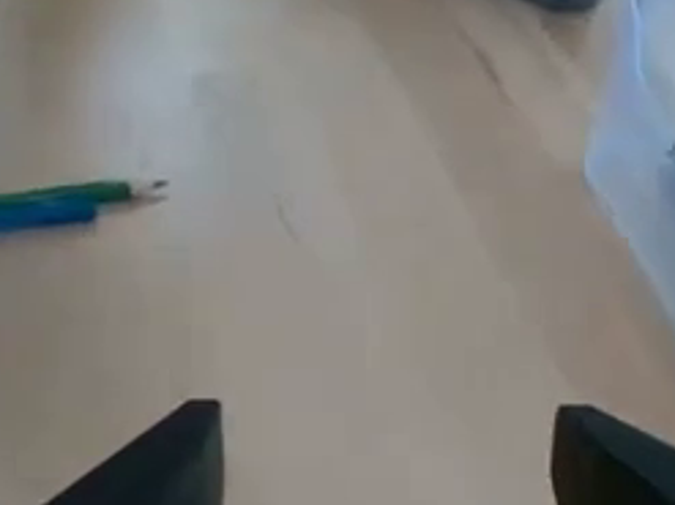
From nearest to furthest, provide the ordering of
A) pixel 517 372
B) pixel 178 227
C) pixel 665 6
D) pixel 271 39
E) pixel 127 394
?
1. pixel 127 394
2. pixel 517 372
3. pixel 178 227
4. pixel 665 6
5. pixel 271 39

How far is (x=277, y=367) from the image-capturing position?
0.972ft

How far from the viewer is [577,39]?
458 mm

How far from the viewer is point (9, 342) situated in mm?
290

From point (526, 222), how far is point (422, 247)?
0.156 ft

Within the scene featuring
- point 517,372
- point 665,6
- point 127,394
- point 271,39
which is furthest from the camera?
point 271,39

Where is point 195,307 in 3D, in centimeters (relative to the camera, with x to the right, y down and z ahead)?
(-5.0, 1.9, 30.9)

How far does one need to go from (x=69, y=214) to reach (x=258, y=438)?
0.379 feet

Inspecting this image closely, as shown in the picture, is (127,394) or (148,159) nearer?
(127,394)

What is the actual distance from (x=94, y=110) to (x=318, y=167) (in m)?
0.098

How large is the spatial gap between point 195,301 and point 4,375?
68 mm

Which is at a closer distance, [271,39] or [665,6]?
[665,6]

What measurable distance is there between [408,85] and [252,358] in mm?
172

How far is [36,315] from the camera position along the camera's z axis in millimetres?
299

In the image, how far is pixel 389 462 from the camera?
0.908ft

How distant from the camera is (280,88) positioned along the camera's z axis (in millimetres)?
401

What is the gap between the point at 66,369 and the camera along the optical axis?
286mm

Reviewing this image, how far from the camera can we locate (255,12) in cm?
44.0

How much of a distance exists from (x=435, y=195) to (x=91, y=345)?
5.98 inches

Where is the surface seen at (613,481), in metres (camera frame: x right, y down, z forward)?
(0.028, 0.023, 0.089)

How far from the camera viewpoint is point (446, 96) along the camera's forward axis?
412mm

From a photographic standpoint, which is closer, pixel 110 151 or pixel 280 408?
pixel 280 408

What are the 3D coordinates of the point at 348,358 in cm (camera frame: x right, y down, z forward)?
(0.4, 3.7, 30.3)
